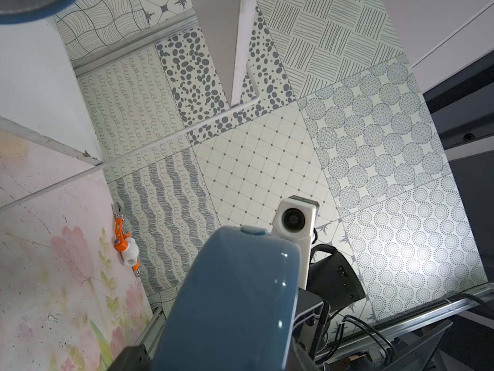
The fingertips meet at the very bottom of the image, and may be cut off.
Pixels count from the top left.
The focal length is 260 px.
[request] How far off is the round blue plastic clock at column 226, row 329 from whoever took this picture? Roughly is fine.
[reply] approximately 0.08 m
